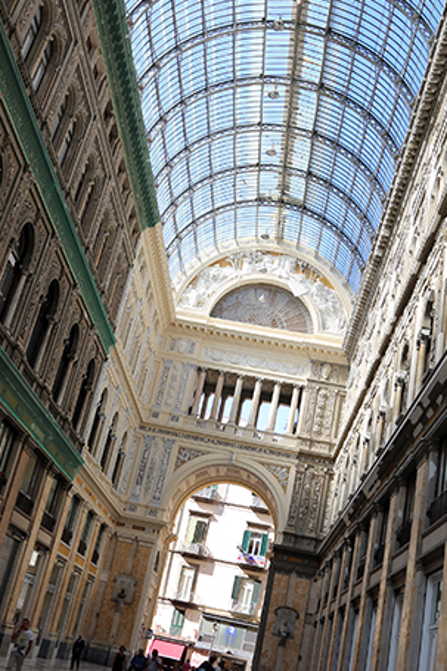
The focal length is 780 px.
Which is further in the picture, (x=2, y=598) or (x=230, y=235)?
(x=230, y=235)

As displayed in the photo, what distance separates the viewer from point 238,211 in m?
48.2

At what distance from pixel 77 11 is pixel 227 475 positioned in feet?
96.5

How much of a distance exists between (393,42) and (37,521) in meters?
23.9

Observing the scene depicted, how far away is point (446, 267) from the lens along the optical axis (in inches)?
687

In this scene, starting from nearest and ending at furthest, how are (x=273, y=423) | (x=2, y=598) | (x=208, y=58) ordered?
(x=2, y=598)
(x=208, y=58)
(x=273, y=423)

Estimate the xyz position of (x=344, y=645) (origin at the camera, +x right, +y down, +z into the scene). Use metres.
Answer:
(3.87, 9.90, 25.22)

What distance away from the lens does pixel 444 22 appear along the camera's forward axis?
20734mm

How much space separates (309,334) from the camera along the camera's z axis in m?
46.2

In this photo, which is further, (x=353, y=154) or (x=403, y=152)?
(x=353, y=154)

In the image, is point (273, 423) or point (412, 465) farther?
point (273, 423)

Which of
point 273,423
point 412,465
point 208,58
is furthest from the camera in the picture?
point 273,423

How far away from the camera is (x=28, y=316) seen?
73.0 ft

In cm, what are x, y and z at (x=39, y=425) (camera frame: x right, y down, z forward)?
(-578, 281, 2461)

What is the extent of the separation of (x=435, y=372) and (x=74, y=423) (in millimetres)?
18111

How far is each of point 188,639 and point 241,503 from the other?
10.4 m

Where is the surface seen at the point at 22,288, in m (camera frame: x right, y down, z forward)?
(-5.58, -1.32, 21.71)

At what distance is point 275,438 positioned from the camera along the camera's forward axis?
4339cm

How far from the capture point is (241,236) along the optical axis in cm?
5000

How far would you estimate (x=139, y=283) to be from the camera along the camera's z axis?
3752 cm

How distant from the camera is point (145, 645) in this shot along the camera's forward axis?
41.6 meters

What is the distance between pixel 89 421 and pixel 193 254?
65.0 feet

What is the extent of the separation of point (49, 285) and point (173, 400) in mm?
20920
